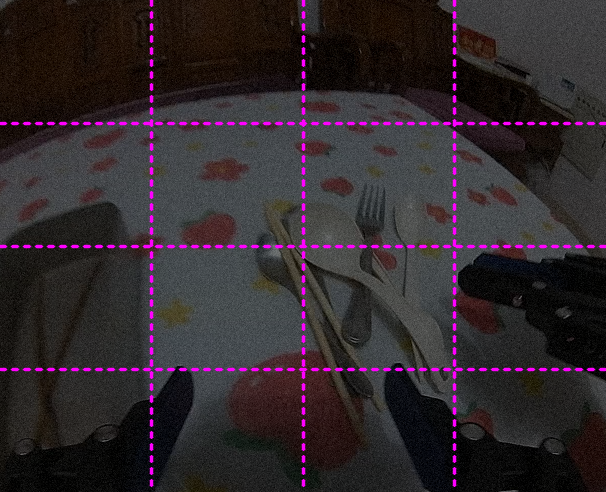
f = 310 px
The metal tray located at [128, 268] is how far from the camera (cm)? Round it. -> 19
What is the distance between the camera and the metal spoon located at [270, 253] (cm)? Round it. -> 24
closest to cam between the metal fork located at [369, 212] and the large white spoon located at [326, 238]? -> large white spoon
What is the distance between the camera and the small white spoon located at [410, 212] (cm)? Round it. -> 29
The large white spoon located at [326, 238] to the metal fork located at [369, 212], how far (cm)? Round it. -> 8
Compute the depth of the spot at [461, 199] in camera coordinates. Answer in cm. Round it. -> 35
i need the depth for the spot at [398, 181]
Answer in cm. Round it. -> 36
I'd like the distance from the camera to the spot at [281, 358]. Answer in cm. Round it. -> 19
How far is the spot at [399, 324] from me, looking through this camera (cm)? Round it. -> 21
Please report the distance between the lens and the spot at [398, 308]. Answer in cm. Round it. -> 19
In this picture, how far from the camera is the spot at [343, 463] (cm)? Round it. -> 14
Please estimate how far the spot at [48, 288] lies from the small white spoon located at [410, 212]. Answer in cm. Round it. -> 34
